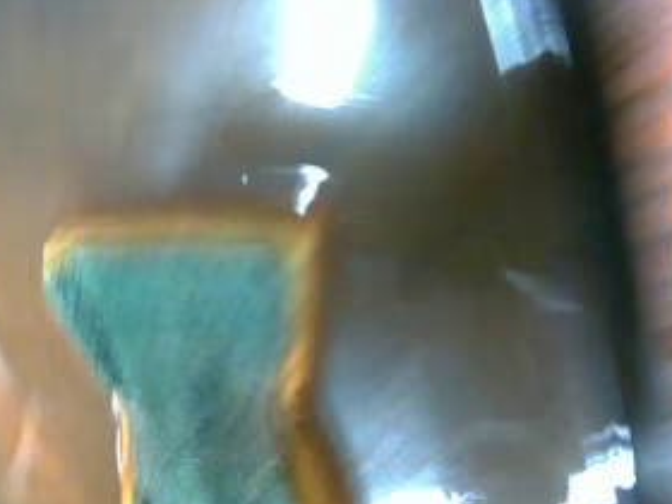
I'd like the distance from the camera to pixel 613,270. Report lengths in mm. About 158 mm.
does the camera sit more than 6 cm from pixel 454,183 Yes.
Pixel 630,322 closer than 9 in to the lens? Yes.
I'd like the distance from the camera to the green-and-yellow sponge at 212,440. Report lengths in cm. About 15.3 cm.
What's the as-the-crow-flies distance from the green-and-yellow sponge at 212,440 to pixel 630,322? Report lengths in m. About 0.084 m.
